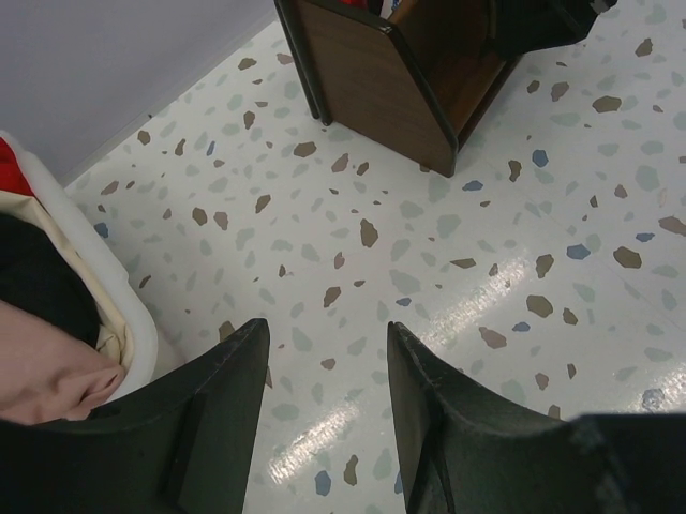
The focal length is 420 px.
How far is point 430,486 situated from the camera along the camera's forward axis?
0.075 m

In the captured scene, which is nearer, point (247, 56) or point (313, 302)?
point (313, 302)

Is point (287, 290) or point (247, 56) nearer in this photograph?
point (287, 290)

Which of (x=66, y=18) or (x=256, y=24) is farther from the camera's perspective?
(x=256, y=24)

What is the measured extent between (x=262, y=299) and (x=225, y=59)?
262mm

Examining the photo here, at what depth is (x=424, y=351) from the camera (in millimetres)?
111

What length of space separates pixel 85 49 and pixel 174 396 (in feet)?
1.375

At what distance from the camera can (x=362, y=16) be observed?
0.778ft

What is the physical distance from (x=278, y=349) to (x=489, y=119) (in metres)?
0.257

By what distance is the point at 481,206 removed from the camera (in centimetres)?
32.8

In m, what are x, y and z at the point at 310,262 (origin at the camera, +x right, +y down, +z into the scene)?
(-0.032, 0.002, 0.342)

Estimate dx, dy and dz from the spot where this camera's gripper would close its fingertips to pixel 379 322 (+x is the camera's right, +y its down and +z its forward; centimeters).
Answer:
(3.1, 2.3, 16.8)

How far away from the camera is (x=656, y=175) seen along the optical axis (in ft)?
1.011

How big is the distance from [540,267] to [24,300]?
1.118 feet

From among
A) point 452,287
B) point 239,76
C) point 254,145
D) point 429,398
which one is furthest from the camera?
point 239,76

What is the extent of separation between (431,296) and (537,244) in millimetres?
88

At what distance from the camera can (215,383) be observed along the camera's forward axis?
89 millimetres

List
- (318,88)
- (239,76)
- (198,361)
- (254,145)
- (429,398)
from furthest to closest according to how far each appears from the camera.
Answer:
(239,76) → (254,145) → (318,88) → (198,361) → (429,398)

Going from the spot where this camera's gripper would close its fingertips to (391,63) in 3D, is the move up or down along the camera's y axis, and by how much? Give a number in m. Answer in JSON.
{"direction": "up", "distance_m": 0.144}

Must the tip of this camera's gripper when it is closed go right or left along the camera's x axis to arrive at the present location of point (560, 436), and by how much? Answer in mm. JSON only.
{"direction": "right", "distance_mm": 27}

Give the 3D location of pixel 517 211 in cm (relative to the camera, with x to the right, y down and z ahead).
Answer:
(12.9, -3.8, 32.1)

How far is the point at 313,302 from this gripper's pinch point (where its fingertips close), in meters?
0.184

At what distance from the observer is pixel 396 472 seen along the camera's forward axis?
0.283 m

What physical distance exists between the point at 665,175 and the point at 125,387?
389 millimetres

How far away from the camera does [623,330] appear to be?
281mm

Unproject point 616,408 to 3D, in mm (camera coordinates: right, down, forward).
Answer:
(173, 96, 268)

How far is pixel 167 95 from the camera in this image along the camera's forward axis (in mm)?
431
